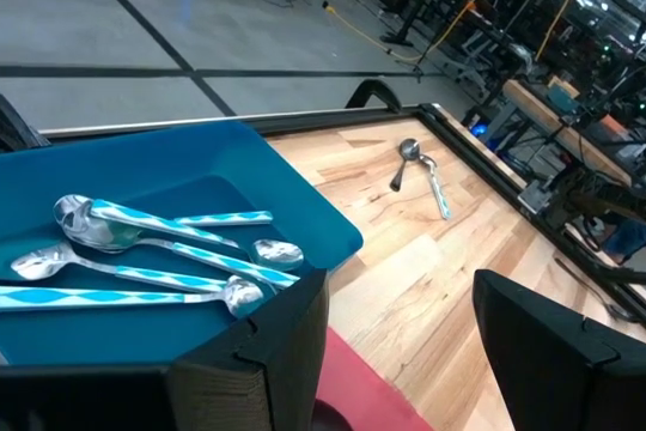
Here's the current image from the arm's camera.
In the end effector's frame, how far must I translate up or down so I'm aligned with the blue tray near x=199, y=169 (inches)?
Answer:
1.2 in down
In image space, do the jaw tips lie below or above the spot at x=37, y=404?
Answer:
above
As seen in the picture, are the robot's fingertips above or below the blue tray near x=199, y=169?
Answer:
below
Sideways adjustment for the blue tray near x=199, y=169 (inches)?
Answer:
7.0 in to the left
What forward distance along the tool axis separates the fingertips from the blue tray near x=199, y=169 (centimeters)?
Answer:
28.3 cm
